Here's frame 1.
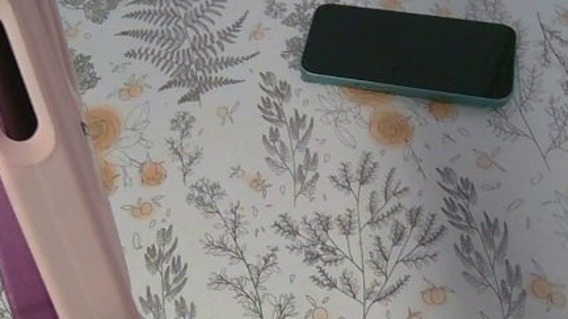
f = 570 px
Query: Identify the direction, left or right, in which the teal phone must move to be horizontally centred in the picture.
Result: left
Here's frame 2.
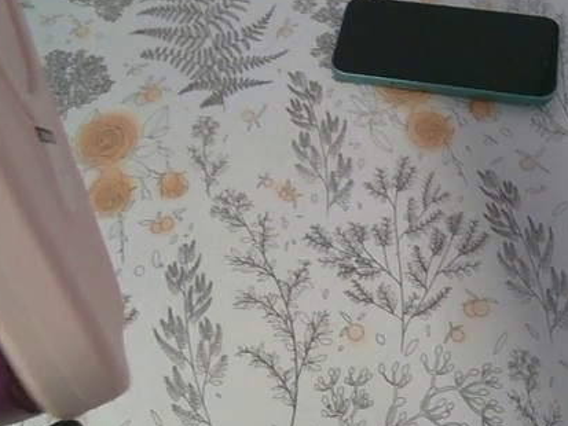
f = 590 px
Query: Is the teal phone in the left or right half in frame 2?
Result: right
